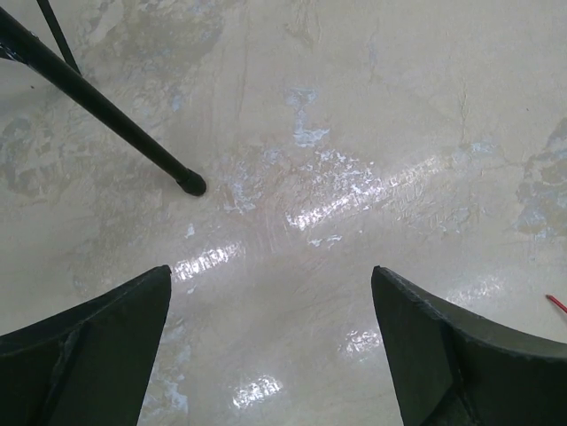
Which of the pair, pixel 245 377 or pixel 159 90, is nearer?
pixel 245 377

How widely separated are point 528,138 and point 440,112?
0.276ft

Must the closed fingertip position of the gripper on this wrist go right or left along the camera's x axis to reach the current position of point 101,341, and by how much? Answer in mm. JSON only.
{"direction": "left", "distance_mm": 42}

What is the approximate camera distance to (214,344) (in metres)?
0.289

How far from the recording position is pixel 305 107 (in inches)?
12.42

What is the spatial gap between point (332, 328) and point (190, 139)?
0.207m

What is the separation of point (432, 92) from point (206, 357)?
31.0 cm

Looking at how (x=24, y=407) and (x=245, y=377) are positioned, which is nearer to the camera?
(x=24, y=407)

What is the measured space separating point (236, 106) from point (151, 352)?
0.241 metres

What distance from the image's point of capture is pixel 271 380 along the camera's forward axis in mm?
287

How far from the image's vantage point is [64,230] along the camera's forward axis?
0.981 ft

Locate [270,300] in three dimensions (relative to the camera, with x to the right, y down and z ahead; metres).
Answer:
(-0.016, 0.072, 0.294)

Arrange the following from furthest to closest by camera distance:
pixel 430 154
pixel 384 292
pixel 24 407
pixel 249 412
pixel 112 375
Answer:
1. pixel 430 154
2. pixel 249 412
3. pixel 384 292
4. pixel 112 375
5. pixel 24 407

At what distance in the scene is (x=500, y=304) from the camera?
297 millimetres

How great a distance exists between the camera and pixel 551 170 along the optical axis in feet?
1.020

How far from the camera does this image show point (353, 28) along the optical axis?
326mm

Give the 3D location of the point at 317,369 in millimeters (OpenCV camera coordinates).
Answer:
(24, 129, 288)

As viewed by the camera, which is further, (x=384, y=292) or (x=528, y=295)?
(x=528, y=295)

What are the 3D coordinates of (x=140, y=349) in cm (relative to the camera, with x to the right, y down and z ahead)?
(-5.0, 4.5, 11.6)

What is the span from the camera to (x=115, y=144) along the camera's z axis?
309 millimetres

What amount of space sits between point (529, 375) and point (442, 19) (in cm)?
36.4

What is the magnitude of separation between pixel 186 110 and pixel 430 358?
0.957 feet

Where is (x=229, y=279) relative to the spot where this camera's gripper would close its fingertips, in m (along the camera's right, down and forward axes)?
(-0.043, 0.030, 0.148)

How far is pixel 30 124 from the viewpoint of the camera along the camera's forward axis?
31.0cm

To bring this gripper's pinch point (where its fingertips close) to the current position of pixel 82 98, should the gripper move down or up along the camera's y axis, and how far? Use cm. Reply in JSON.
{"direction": "up", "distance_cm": 8.9}

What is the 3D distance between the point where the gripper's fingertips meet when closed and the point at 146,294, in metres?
0.050

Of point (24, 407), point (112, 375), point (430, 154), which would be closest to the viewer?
point (24, 407)
